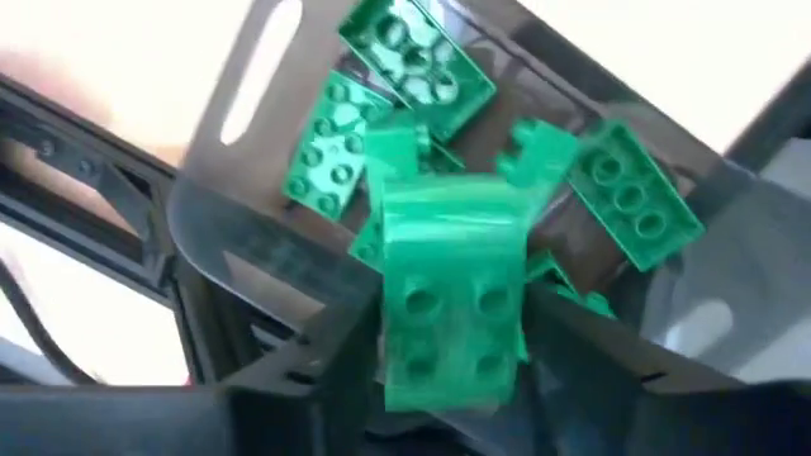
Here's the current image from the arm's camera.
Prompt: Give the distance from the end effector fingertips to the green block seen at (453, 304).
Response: That's about 15 mm.

